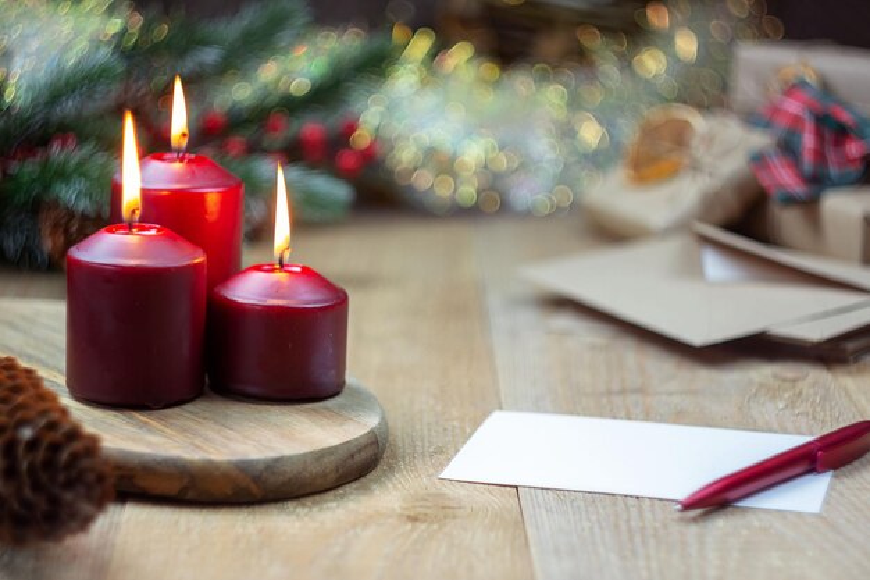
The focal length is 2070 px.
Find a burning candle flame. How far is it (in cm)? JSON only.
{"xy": [129, 173], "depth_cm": 92.5}
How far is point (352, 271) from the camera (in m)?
1.319
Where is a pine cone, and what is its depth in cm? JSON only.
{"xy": [64, 230], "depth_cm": 123.3}
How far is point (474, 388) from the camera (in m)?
1.069
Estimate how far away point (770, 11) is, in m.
1.572
